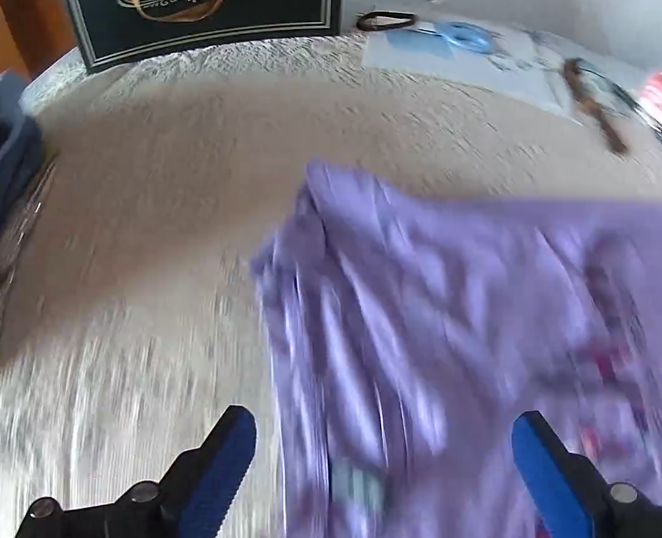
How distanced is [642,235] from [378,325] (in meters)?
0.228

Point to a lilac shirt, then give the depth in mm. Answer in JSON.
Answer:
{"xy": [508, 336], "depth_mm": 193}

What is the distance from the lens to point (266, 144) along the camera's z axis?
0.268 m

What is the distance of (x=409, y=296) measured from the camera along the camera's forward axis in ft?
0.651

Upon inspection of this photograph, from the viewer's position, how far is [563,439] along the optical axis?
16.7 centimetres

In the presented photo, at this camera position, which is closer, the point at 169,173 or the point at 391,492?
the point at 391,492

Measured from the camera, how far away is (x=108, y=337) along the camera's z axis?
0.652 ft

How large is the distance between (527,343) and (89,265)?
0.271m

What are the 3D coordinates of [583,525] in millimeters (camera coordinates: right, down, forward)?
(51, 53, 55)

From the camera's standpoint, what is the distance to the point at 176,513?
0.057 metres

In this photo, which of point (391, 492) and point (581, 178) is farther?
point (581, 178)

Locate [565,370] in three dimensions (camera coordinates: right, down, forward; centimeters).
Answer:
(13.0, 5.5, 18.5)

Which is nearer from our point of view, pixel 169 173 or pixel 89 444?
pixel 89 444

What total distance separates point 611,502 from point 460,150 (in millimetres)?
257

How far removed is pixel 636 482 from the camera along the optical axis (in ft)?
0.492

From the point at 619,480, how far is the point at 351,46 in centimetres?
41.0

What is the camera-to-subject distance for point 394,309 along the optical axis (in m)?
0.195

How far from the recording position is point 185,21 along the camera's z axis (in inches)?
12.07

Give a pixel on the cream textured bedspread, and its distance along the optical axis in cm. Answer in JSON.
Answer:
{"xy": [146, 209], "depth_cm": 24.2}
